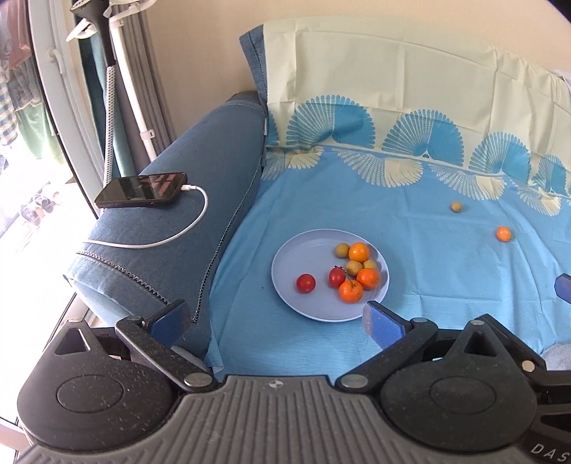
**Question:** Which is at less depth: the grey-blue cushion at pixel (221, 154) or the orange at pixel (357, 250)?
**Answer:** orange

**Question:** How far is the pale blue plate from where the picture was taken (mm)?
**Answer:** 480

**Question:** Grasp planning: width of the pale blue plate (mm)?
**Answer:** 197

